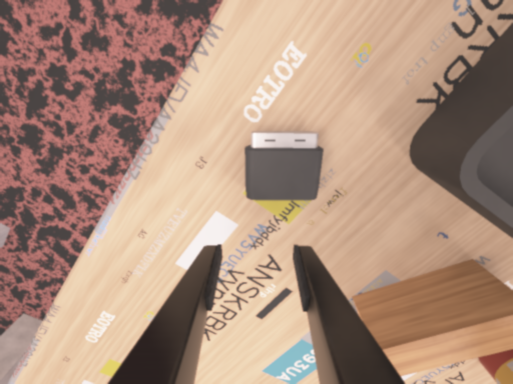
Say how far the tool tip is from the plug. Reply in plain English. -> The Euclidean distance from the gripper fingertips to the plug is 4.4 centimetres.
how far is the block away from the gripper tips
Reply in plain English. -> The block sits 11.3 centimetres from the gripper's fingertips.
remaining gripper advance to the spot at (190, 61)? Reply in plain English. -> For the fingertips to be even with the spot at (190, 61), the arm must advance 3.0 centimetres.
